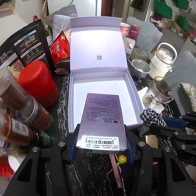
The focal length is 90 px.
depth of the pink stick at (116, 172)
I'd say 7.7 inches.

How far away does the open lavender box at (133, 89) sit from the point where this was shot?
12.1 inches from the camera.

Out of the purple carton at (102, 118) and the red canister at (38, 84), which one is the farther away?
The more distant is the red canister.

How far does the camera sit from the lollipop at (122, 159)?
Estimated at 8.4 inches.

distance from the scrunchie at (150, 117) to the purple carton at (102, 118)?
The distance is about 3.0 inches.

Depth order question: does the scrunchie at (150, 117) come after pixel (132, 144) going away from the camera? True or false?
True.

